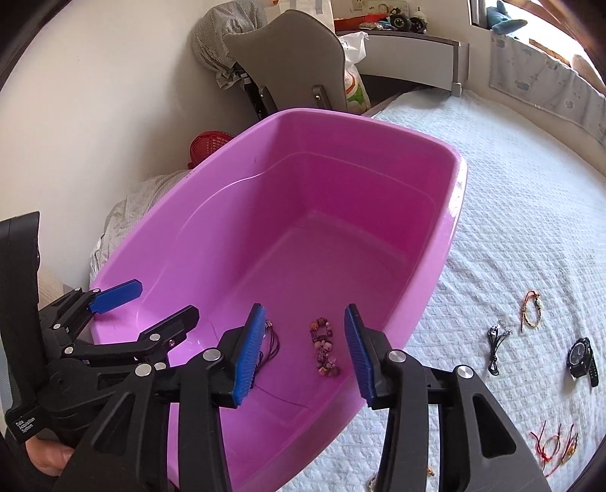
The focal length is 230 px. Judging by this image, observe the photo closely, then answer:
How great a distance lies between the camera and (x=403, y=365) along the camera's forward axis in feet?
0.229

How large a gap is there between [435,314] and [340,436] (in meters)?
0.202

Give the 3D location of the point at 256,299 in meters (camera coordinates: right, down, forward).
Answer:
(-0.070, 0.060, 0.338)

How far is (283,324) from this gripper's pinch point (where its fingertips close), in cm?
19.2

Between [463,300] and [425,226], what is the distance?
0.131 m

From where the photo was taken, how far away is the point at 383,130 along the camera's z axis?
0.715 feet

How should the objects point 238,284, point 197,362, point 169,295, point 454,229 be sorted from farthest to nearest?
point 238,284 > point 169,295 > point 454,229 > point 197,362

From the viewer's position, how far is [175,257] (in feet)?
0.818

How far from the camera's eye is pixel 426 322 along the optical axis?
273mm

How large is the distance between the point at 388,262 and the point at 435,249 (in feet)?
0.681

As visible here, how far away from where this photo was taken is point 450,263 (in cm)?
30.9

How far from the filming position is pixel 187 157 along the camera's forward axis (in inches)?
38.99

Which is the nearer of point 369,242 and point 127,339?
point 127,339

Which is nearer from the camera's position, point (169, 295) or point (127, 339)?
point (127, 339)

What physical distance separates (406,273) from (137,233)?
1.130ft

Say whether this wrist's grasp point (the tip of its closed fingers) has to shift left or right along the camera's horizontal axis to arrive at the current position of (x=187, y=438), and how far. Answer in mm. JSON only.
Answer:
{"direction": "left", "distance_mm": 32}

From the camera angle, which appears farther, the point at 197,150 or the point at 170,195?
the point at 197,150

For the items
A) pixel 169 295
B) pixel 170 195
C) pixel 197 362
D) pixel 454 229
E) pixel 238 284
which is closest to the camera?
pixel 197 362

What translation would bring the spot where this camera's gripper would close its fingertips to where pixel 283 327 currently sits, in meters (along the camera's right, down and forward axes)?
(-0.029, 0.058, 0.178)

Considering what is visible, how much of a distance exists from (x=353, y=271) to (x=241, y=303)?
17.3 centimetres

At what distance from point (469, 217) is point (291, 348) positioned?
14.67 inches

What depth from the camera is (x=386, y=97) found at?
74.4cm

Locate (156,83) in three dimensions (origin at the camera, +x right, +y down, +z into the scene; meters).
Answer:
(-0.659, -0.778, 0.653)

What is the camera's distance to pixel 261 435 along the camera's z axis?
231 millimetres

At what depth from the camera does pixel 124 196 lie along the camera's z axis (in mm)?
828

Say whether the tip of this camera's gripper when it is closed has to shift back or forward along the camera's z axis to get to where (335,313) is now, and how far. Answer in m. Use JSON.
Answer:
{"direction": "forward", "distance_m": 0.177}

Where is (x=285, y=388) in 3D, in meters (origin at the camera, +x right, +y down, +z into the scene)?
(-0.024, 0.166, 0.264)
